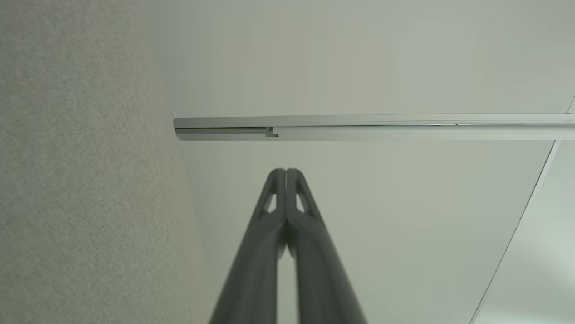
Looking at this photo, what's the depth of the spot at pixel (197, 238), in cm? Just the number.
47.9
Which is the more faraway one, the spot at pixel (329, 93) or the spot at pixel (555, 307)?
spot at pixel (555, 307)
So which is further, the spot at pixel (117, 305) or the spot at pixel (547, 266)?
spot at pixel (547, 266)
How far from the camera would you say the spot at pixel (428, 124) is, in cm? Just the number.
71.5
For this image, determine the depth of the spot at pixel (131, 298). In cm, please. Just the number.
26.5
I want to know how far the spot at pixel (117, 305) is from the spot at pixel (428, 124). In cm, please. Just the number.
74.0
